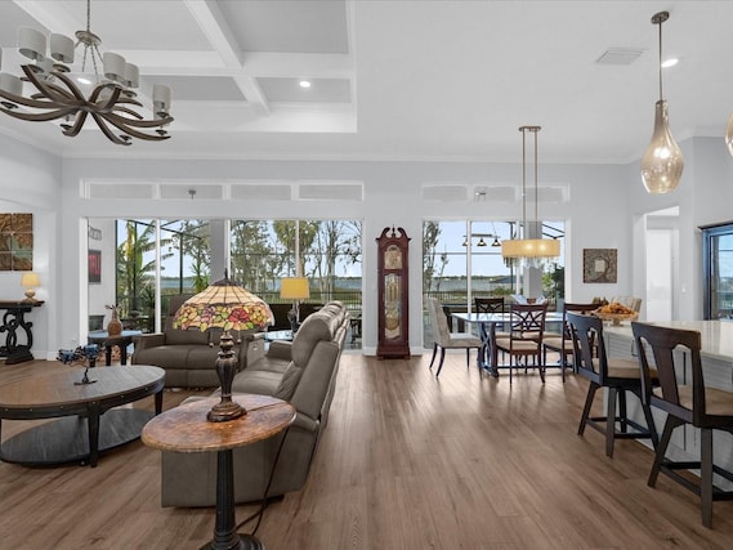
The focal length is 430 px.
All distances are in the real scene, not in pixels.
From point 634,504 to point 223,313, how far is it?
2.45 metres

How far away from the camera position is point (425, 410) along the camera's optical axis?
4133 mm

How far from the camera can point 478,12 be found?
3166 millimetres

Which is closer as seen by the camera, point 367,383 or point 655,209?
point 367,383

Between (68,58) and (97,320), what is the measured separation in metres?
5.96

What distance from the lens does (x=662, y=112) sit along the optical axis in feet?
9.68

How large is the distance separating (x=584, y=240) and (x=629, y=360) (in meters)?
4.32

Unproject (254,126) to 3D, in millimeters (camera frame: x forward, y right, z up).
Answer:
(5981, -1531, 2032)

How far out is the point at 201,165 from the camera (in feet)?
23.1

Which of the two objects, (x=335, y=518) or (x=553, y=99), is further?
(x=553, y=99)

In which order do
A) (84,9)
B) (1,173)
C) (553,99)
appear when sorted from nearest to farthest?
(84,9) < (553,99) < (1,173)

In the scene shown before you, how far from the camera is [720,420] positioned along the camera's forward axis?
2079 mm

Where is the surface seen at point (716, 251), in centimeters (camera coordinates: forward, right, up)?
(531, 445, 29)

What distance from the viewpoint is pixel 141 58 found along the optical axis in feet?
14.2

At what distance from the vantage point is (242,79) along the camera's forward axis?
4758mm

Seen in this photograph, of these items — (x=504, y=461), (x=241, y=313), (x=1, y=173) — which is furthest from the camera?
(x=1, y=173)

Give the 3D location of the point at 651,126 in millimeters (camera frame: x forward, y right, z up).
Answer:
(5559, 3764, 1957)

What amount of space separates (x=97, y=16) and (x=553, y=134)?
5.32 metres

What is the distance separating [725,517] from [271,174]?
260 inches

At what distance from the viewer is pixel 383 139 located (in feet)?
20.4

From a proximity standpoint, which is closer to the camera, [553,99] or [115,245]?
[553,99]

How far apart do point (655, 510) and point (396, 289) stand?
15.3 feet

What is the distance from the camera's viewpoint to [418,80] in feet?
14.1
